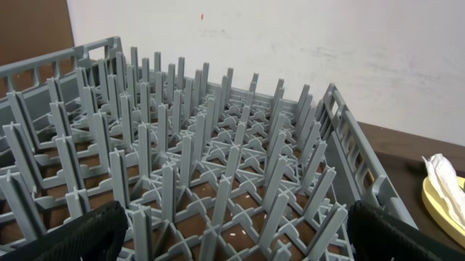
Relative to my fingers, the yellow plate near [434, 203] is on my right.
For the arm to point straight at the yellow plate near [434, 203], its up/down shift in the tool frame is 17.4 cm down.
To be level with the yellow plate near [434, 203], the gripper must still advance 19.1 cm.
